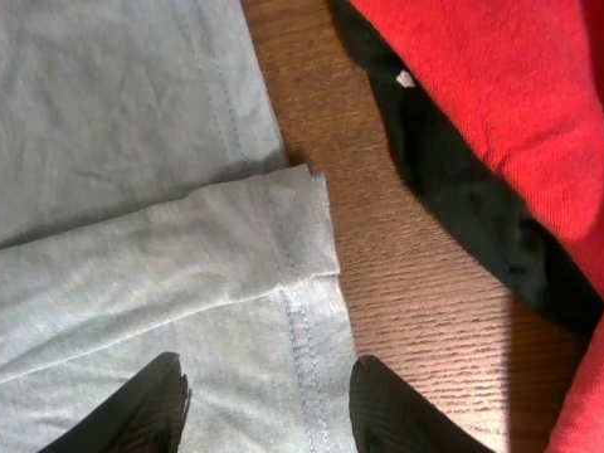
- camera range to the spot at (581, 170) (centimeters): 13.0
- depth reading for the spot at (384, 54) (centimeters): 13.4
- sensor-to-spot at (22, 409) distance (centimeters): 15.5
- the spot at (316, 166) ↔ the spot at (413, 311) distance (centimeters): 6.4
- estimated 3D distance, the spot at (271, 312) to the spot at (22, 409) (centimeters): 11.0
